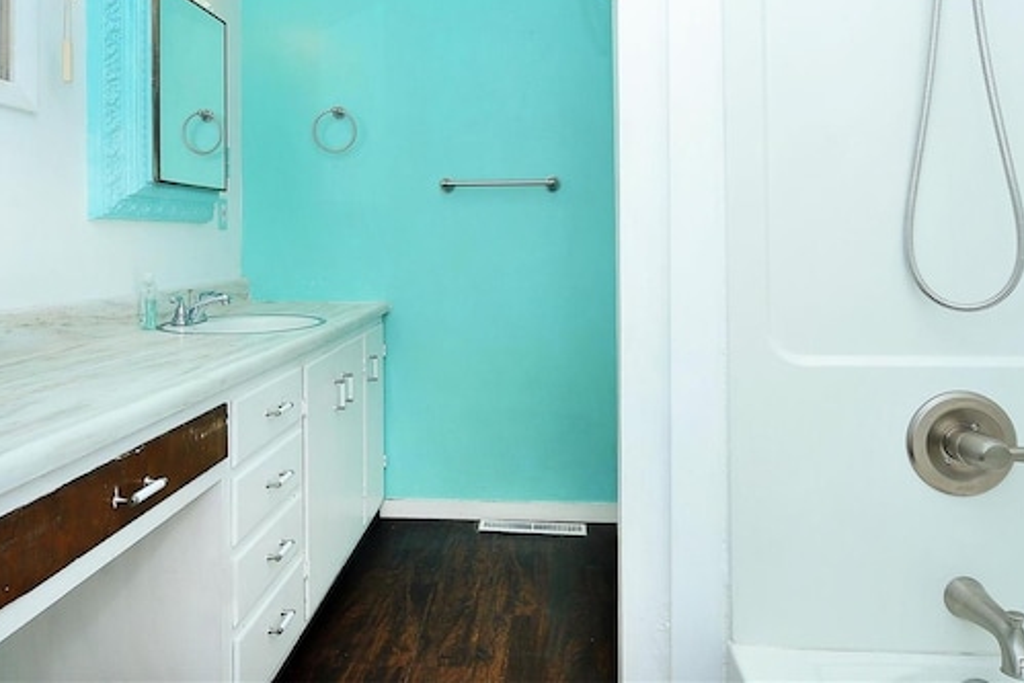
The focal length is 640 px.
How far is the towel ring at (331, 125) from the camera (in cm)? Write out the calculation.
Opposite edges: (335, 105), (335, 155)
Real size ~ 18.6 cm
Size in pixels = 155 - 105 = 50 px
Depth = focal length * real size / size in pixels = 640 * 18.6 / 50 = 238.1 cm
